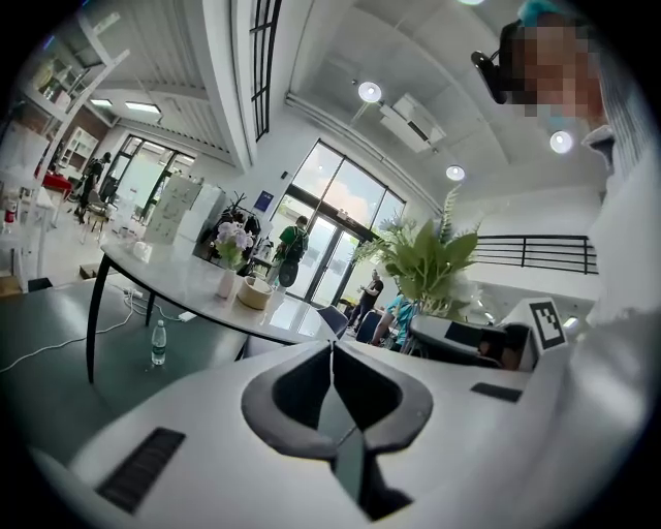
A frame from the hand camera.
Looking at this photo, what's the depth of the spot at pixel (357, 143) (metres)? Tell me briefly. About 3.44 m from the camera.
What's the range from the camera to the spot at pixel (414, 136) (metres)? Tell me briefly. The camera is 2.86 m from the spot at pixel (414, 136).
How far apart, point to point, are the spot at pixel (255, 190) and the spot at pixel (316, 194) (metres)? Tell me briefly. Straight line: 1.44 m.
What distance is the spot at pixel (363, 194) from the camera at (metres)? Tell me briefly. Looks like 4.10 m.
What's the z-distance of the spot at pixel (381, 162) from the camera (metres)? Tell me briefly. 3.75 m.
Is the distance from the camera to the spot at pixel (316, 194) smaller than the distance from the camera to the spot at pixel (255, 190)? (yes/no) No
Along the viewing direction, how far away is the spot at pixel (325, 247) (metres)? Tell me briefly. About 3.92 m.
